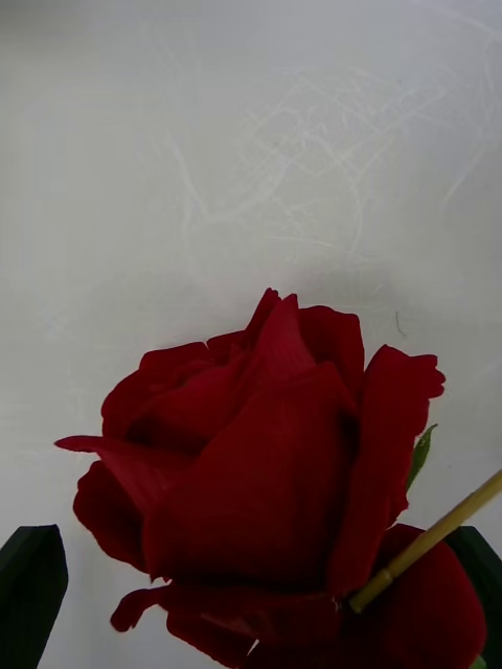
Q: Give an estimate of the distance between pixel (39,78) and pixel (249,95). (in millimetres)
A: It comes to 68 millimetres.
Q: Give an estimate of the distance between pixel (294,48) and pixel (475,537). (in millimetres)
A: It comes to 145 millimetres.
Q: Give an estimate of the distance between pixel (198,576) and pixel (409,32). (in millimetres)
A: It comes to 161 millimetres.
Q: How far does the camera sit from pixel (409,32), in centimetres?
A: Roughly 12.6 centimetres from the viewpoint.
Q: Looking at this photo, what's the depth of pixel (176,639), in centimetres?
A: Its depth is about 13.1 centimetres.
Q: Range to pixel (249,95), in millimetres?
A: Somewhere near 128 millimetres.
